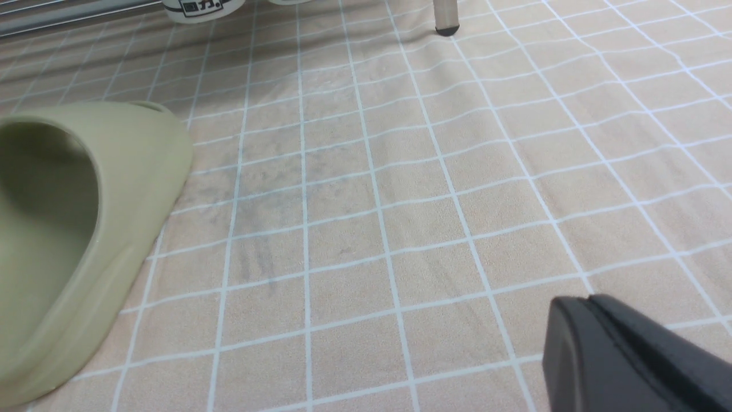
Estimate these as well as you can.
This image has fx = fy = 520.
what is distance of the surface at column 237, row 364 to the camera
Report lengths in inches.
10.3 in.
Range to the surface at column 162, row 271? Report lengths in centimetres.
31.7 cm.
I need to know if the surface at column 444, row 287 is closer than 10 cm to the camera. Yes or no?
No.
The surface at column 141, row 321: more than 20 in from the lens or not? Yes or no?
No.
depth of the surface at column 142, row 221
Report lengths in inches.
12.6 in.
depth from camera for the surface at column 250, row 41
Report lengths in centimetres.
53.4 cm.
